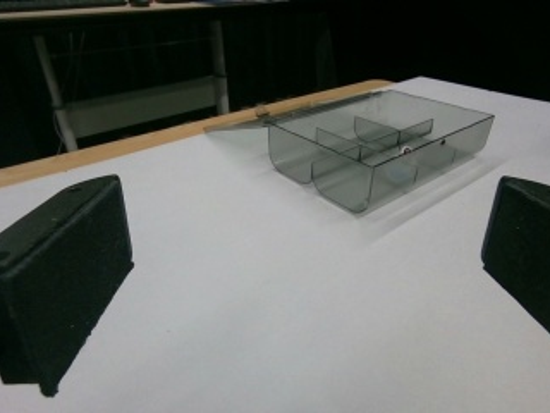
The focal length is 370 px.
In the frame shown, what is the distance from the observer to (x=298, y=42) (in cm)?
257.2

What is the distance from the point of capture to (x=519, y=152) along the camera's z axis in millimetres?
391

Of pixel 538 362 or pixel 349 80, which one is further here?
pixel 349 80

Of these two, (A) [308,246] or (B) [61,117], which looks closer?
(A) [308,246]

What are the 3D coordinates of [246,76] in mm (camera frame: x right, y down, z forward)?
(-189, -868, 2486)

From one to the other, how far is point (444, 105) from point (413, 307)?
0.260 m

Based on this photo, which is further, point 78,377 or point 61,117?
point 61,117

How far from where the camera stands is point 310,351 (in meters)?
0.185

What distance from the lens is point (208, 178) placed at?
352 mm

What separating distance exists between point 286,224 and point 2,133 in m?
1.858

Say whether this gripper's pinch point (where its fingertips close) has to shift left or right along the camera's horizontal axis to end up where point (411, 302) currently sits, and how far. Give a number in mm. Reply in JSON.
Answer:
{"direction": "right", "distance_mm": 67}

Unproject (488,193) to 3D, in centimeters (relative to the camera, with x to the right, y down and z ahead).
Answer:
(18.4, -1.1, 31.8)

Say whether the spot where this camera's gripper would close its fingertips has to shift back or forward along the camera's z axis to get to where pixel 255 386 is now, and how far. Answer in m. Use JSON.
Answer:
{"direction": "forward", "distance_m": 0.058}

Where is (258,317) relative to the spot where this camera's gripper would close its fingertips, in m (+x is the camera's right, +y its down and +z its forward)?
(-0.020, 0.055, 0.093)

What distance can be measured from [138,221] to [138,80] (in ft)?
6.531

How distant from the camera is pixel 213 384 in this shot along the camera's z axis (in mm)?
171

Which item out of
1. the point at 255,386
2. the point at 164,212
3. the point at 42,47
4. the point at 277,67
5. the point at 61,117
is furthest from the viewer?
the point at 277,67

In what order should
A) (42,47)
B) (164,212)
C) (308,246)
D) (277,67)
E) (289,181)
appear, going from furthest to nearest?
(277,67)
(42,47)
(289,181)
(164,212)
(308,246)

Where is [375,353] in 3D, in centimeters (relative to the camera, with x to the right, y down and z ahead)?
(5.0, 7.3, 18.4)

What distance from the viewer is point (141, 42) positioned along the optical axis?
1965 mm

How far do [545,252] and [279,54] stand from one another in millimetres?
2674

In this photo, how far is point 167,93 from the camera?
6.065 feet

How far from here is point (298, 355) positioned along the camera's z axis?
0.602ft

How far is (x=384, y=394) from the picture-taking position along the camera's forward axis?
165mm

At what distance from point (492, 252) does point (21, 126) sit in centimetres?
202.1

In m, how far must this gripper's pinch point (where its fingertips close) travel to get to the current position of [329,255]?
0.143

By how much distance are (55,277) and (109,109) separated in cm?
187.7
